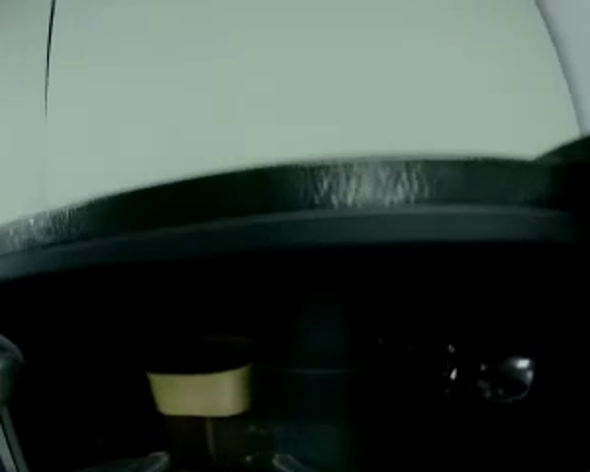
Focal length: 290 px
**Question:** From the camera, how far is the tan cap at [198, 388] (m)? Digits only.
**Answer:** 0.233

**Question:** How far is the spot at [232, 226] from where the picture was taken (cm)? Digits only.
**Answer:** 11.9

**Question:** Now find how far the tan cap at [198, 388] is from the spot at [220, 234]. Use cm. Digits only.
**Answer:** 18.6

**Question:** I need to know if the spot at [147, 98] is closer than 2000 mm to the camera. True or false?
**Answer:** true

